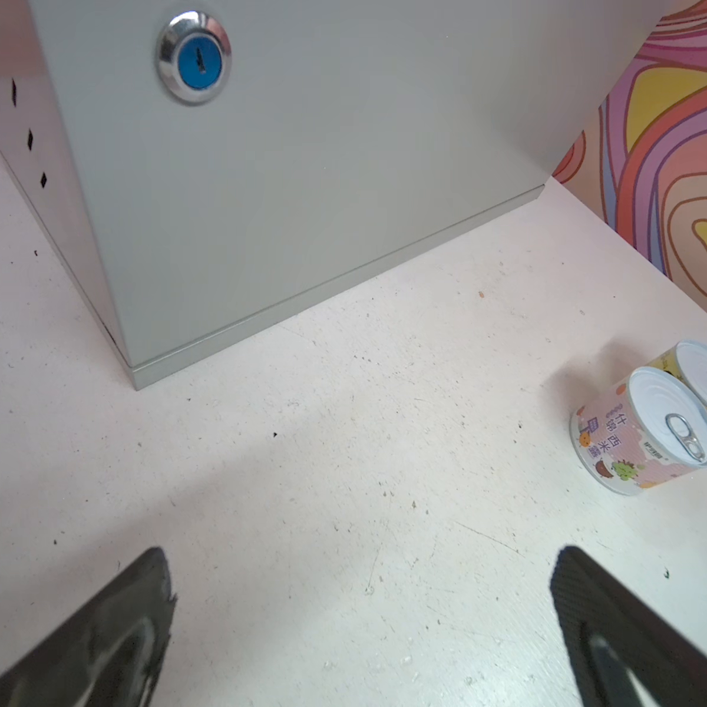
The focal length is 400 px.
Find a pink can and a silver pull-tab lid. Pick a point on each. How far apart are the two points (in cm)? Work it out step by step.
Pink can: pixel (643, 435), depth ≈ 27.5 cm
Silver pull-tab lid: pixel (683, 430), depth ≈ 28.5 cm
Gap across the image ≈ 3.5 cm
Depth gap = 28.5 - 27.5 = 1.0 cm
Straight-line distance = sqrt(gap across the image^2 + depth gap^2) = sqrt(3.5^2 + 1.0^2) = 3.6 cm
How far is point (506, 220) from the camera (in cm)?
49.1
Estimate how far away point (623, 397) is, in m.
0.291
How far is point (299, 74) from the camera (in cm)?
16.7
